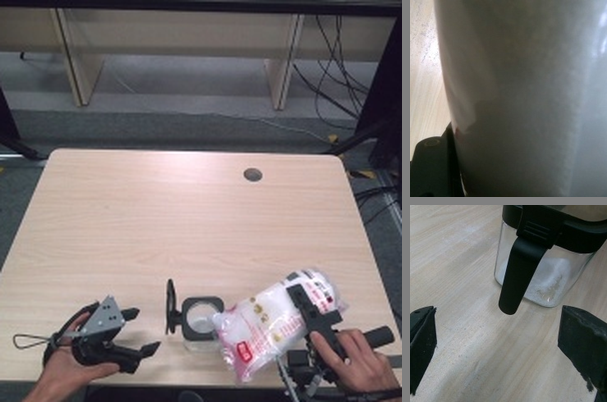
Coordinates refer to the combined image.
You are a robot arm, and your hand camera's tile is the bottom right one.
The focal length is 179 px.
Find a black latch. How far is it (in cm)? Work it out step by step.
Position in the image: (517, 274)
Edges: (506, 271), (529, 282)
Size in the image = sqrt((529 - 506)^2 + (282 - 271)^2) = 25 px
Real size: about 1.7 cm
Distance from the camera = focal length * real size / size in the image = 179 * 1.7 / 25 = 12.2 cm
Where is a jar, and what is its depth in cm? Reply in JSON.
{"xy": [551, 279], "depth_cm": 14.2}
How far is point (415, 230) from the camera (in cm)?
23.1
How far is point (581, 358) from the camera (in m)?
0.080
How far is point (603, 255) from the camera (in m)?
0.231
